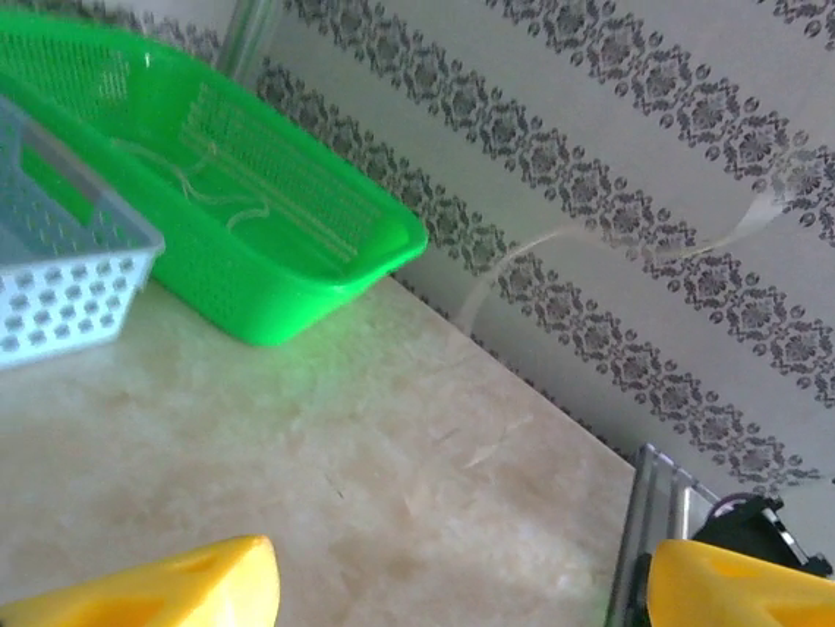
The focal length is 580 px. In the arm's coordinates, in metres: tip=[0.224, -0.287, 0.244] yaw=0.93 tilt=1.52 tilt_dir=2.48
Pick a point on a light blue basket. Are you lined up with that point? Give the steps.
Light blue basket: pixel (73, 277)
Spot straight below the gripper: below the picture
Error right in the picture ≈ -0.169 m
Error up in the picture ≈ 0.236 m
Picture right, in the arm's axes = (cos(yaw), sin(yaw)) = (cos(0.93), sin(0.93)) = (0.598, 0.802)
Picture up, in the arm's axes = (-sin(yaw), cos(yaw)) = (-0.802, 0.598)
Move = error right * picture right + error up * picture up = -0.169 * (0.598, 0.802) + 0.236 * (-0.802, 0.598) = (-0.290, 0.006) m
New position = tip + move = (0.224, -0.287) + (-0.290, 0.006) = (-0.066, -0.281) m
Distance to move = sqrt((-0.290)^2 + 0.006^2) = 0.290 m
Lined up (within 0.02 m)? 0.290 >= 0.02, so no
